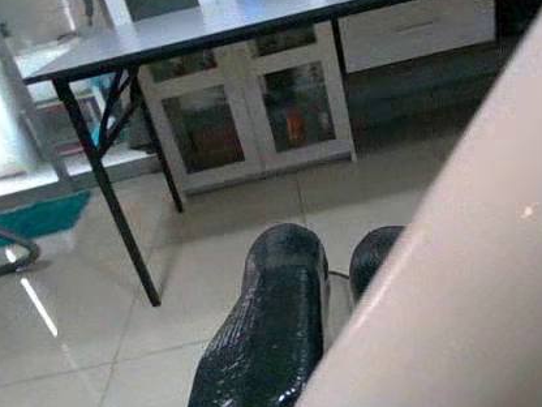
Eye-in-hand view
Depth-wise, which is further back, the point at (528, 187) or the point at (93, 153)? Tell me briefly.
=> The point at (93, 153) is further.
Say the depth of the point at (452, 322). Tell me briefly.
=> Its depth is about 2.1 in.
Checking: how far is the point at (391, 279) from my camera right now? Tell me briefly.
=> Its depth is about 2.4 in.
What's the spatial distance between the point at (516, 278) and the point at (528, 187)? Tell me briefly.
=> About 0.3 in.
